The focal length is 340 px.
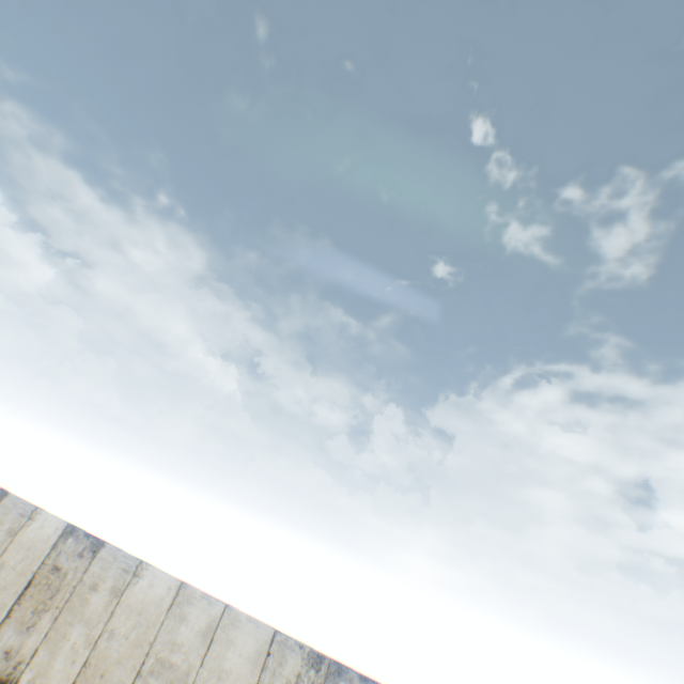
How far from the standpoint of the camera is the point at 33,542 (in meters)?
8.73

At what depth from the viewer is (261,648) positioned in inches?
273

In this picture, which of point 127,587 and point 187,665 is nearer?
point 187,665

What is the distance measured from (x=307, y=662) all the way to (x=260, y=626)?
1.16 metres

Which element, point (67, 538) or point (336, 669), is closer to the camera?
point (336, 669)

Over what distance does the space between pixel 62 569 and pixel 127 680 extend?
3085 mm

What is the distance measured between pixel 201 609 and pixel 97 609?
2.46m

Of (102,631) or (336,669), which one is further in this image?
(102,631)

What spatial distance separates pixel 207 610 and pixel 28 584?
15.3ft

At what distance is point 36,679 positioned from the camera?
7133 mm

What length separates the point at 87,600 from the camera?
25.7ft

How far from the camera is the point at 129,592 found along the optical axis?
25.6 ft

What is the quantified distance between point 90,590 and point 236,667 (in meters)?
3.97

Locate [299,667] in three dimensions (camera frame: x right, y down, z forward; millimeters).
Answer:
(-825, 6356, 6680)

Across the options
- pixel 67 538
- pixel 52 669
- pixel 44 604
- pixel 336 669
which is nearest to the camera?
pixel 336 669

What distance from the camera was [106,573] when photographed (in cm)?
809

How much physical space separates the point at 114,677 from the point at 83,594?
6.23ft

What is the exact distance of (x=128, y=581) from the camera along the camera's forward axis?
793 centimetres

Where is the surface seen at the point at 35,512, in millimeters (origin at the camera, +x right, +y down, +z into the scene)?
(-8205, 4568, 9164)

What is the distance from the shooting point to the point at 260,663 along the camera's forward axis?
680 centimetres

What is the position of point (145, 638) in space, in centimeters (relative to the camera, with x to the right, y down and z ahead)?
(-417, 631, 727)

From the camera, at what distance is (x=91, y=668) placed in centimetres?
711

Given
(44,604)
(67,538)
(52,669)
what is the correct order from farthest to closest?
1. (67,538)
2. (44,604)
3. (52,669)
